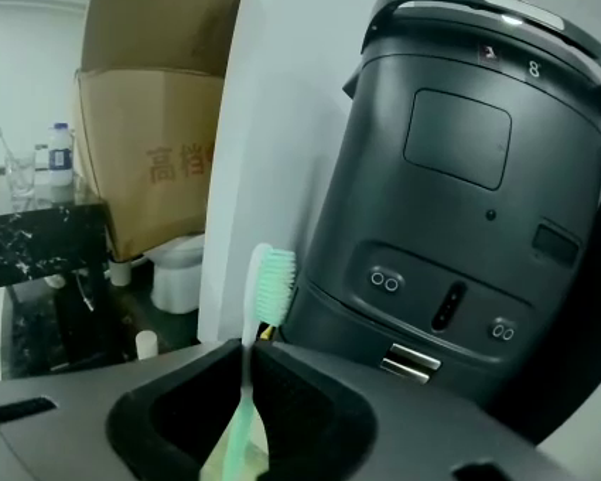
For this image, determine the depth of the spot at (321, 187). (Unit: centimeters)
Around 79.7 centimeters.
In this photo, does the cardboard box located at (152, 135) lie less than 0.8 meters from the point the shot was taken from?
Yes.
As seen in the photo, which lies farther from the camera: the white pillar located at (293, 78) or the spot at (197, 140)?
The spot at (197, 140) is the farther one.
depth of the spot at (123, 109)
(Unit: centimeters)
Maybe 31.9 centimeters.
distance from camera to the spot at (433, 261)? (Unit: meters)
Close to 0.330 meters.
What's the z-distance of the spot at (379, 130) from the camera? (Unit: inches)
Maybe 13.4 inches.
